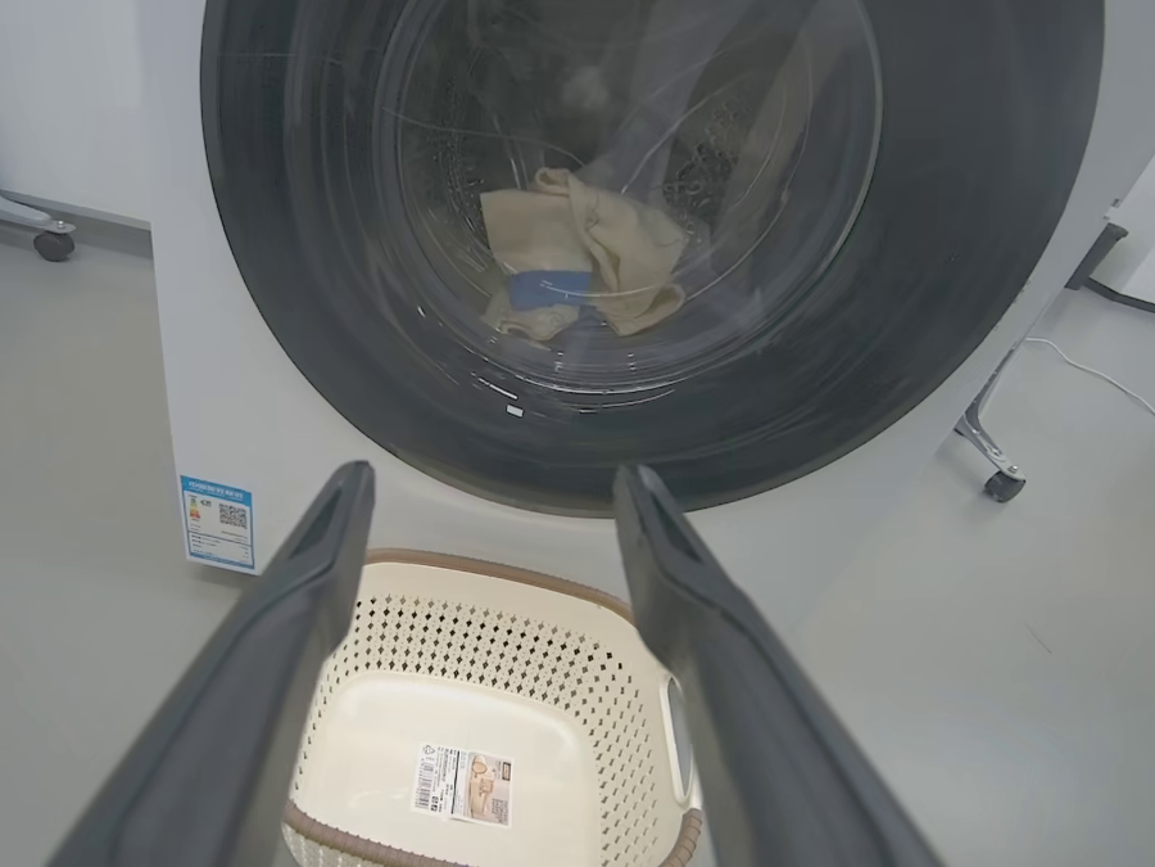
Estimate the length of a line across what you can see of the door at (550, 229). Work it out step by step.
Physical size ≈ 47.7 cm
Edges: (222, 229), (1055, 229)
Size in the image = 1055 - 222 = 833 px
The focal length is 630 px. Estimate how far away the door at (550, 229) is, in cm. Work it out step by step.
Distance = focal length * physical size / size in the image = 630 * 47.7 / 833 = 36.1 cm
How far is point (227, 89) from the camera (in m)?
0.329
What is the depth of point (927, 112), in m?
0.329
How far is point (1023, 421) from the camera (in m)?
1.450
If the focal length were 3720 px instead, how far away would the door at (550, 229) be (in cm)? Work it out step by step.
Distance = focal length * physical size / size in the image = 3720 * 47.7 / 833 = 213.0 cm
